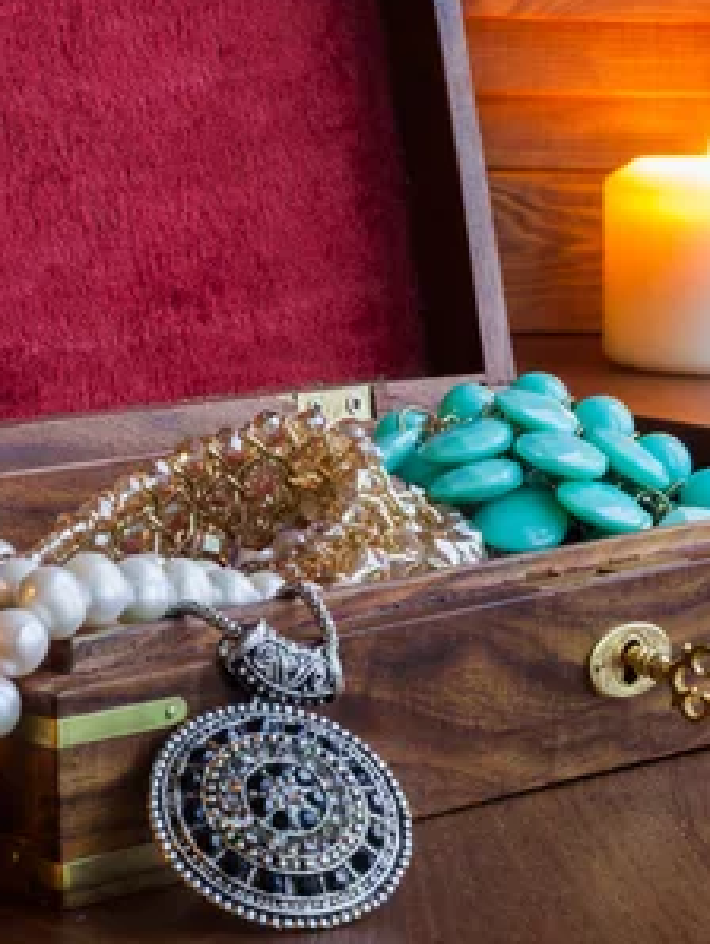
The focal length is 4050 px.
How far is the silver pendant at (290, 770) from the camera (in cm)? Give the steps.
Endpoints: (296, 582), (298, 931)
Real size ≈ 6.1 cm
Size in the image = √((298 - 296)² + (931 - 582)²) = 349 px
Distance from the camera = focal length · real size / size in the image = 4050 · 6.1 / 349 = 70.8 cm
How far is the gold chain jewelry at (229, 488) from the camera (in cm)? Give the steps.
Endpoints: (53, 524), (481, 558)
Real size ≈ 8.9 cm
Size in the image = √((481 - 53)² + (558 - 524)²) = 429 px
Distance from the camera = focal length · real size / size in the image = 4050 · 8.9 / 429 = 84.0 cm
